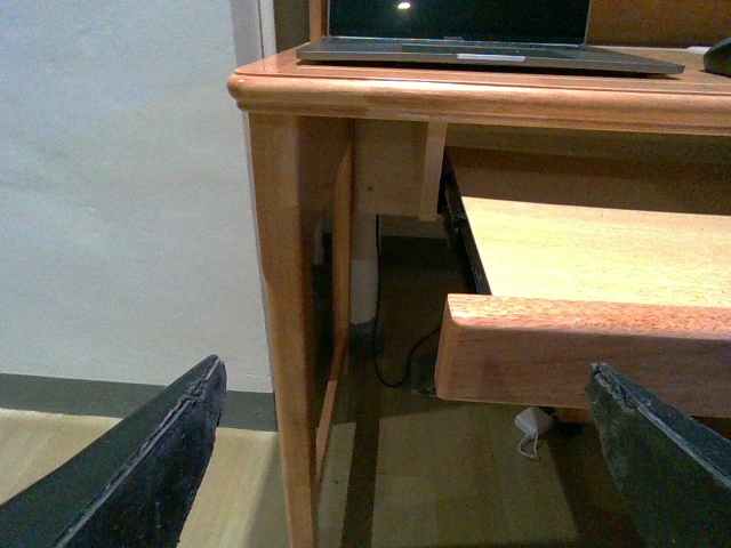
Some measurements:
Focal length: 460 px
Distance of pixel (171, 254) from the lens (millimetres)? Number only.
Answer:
731
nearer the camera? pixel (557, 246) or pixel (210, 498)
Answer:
pixel (557, 246)
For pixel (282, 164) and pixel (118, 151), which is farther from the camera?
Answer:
pixel (118, 151)
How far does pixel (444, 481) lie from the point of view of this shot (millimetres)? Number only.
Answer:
870
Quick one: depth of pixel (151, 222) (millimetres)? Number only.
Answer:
703
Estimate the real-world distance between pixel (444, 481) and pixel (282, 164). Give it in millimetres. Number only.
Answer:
737
